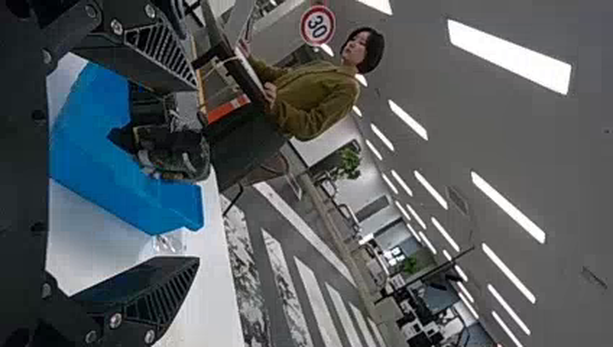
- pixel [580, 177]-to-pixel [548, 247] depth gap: 1.15 metres
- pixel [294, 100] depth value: 1.63 metres
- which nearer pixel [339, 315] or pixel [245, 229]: pixel [245, 229]
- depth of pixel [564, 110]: 2.44 metres
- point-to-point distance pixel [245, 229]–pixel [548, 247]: 3.68 metres
